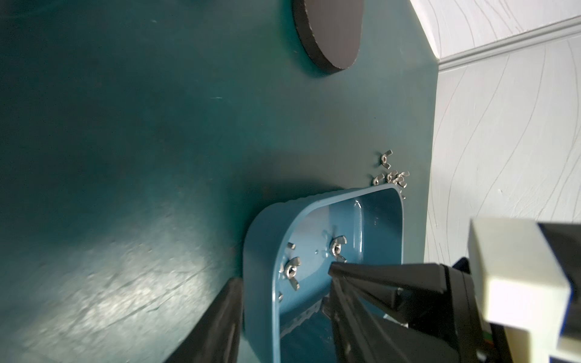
[request] Between point <332, 248> and point <108, 103>, which is nearer the lens?
[reply] point <108, 103>
[request] For this image, determine the depth of point <376, 297>. Use cm.
[reply] 15.2
[request] How far from the camera would you say point <199, 53> is in cm?
[reply] 15.9
[request] depth of point <492, 277>
Use cm.
[reply] 7.1
[request] What is the depth value of point <504, 156> in cm?
[reply] 56.2
